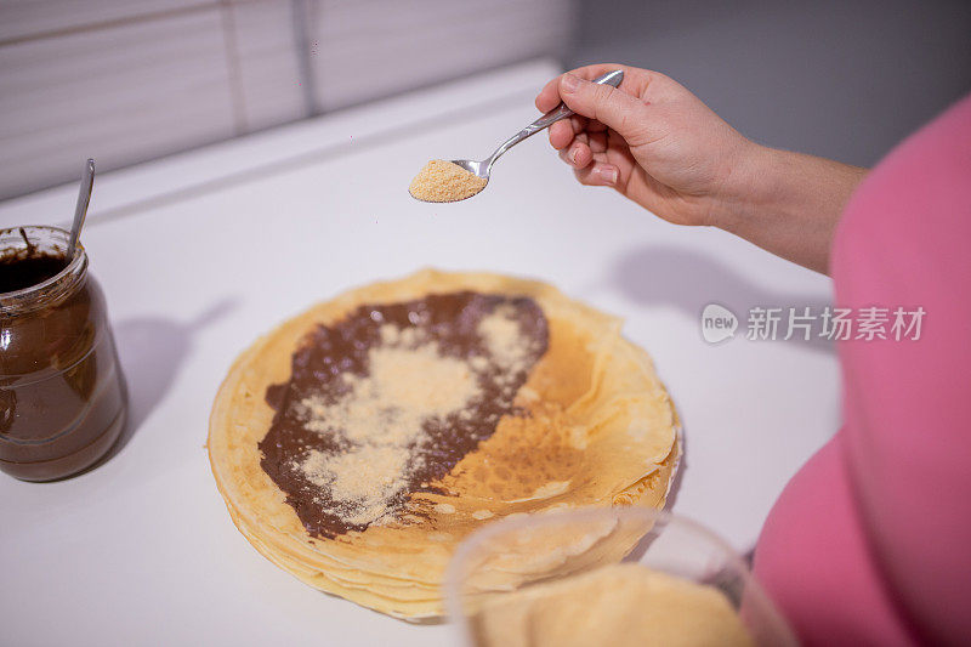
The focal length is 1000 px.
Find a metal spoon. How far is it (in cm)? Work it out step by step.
Pixel: (532, 130)
Edges: (466, 170), (623, 71)
Apparent size = √((623 − 466)² + (170 − 71)²) = 186 px
True size ≈ 10.6 cm
Depth = focal length × true size / apparent size = 1000 × 10.6 / 186 = 57.0 cm
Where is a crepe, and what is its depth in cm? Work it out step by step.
Pixel: (506, 474)
Edges: (226, 499), (670, 401)
Apparent size = √((670 − 226)² + (499 − 401)²) = 455 px
True size ≈ 24.1 cm
Depth = focal length × true size / apparent size = 1000 × 24.1 / 455 = 53.0 cm
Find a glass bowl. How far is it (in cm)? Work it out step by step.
Pixel: (606, 583)
Edges: (446, 575), (766, 595)
Apparent size = √((766 − 446)² + (595 − 575)²) = 321 px
True size ≈ 12.1 cm
Depth = focal length × true size / apparent size = 1000 × 12.1 / 321 = 37.7 cm
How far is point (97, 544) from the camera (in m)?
0.515
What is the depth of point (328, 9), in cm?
76.6
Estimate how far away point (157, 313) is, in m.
0.653
